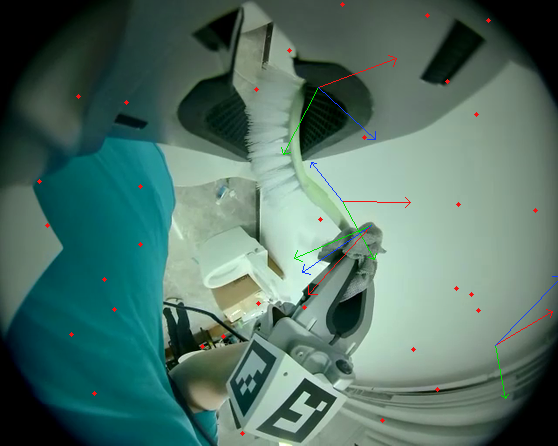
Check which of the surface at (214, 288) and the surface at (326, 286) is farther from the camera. surface at (214, 288)
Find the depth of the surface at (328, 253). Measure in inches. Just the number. 5.9
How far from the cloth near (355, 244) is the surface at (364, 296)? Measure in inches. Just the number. 2.3
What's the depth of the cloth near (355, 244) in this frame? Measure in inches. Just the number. 4.8
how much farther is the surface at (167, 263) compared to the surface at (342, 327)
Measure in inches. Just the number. 42.0
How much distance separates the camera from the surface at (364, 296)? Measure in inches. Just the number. 4.5
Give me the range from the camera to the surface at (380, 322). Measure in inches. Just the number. 26.2
